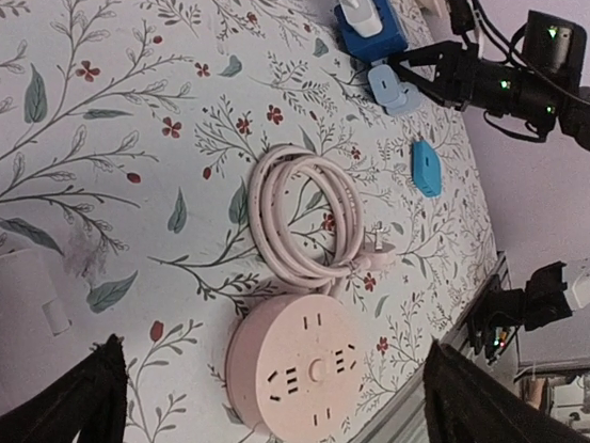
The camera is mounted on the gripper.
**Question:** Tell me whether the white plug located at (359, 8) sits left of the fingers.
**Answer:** no

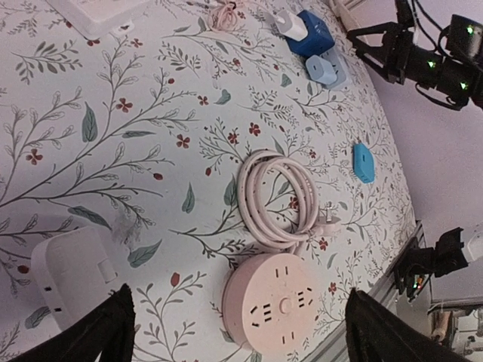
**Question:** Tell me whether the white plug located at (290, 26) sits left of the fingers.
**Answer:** no

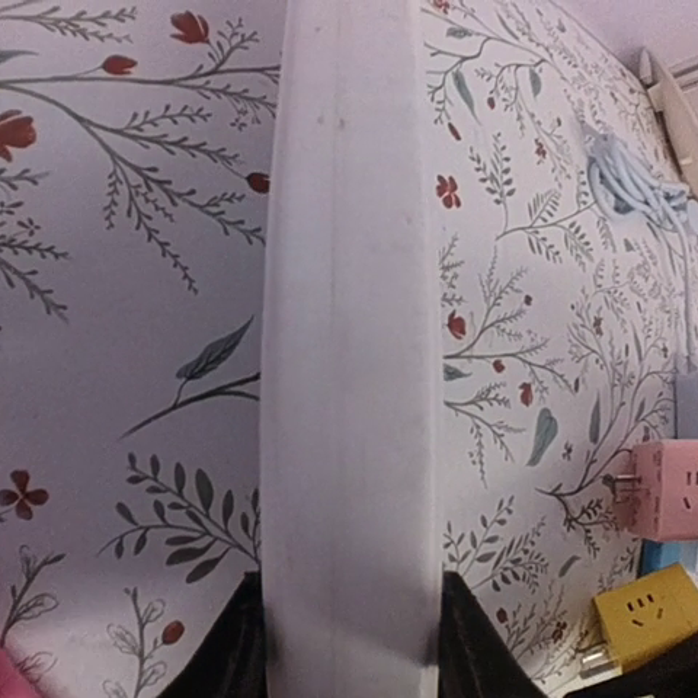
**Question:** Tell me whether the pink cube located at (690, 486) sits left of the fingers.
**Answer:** no

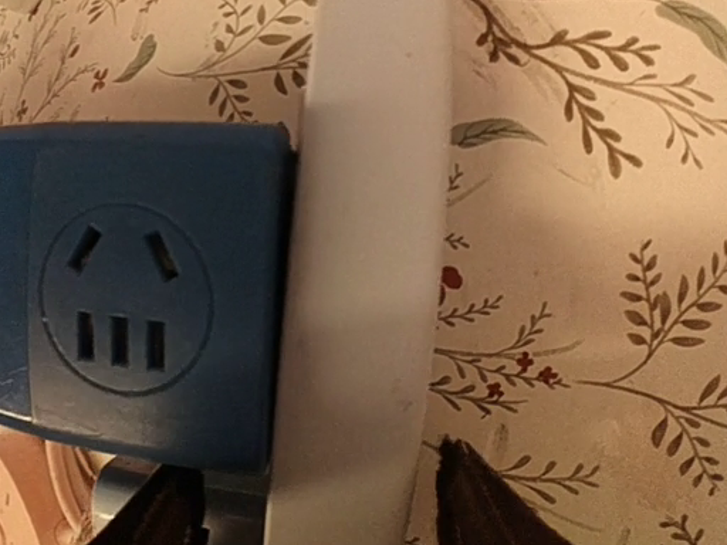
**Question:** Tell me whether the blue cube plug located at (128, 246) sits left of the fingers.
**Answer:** yes

